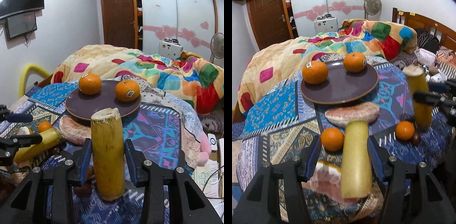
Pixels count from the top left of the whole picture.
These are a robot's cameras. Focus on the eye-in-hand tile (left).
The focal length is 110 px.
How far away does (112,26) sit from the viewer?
204.0cm

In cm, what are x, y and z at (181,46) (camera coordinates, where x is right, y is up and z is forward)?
(103.3, 95.8, 115.4)

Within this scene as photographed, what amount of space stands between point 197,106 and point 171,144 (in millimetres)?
362

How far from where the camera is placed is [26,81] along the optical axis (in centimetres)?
99.9

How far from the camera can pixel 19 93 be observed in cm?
93.9

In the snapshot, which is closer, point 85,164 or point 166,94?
point 85,164

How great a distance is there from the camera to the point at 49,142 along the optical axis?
15.9cm

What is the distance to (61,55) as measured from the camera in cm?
143.6

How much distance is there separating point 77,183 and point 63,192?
0.02 metres

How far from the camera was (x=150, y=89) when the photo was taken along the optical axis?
0.37 m

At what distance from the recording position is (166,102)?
0.27 metres

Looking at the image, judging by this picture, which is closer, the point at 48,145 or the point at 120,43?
the point at 48,145

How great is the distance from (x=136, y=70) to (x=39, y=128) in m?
0.50

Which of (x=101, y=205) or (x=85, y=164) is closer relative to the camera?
(x=85, y=164)

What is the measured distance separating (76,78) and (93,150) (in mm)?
565

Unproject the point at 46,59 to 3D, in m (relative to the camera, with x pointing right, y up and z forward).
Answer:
(-0.887, 0.736, 1.192)

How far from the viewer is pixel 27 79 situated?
99.5cm
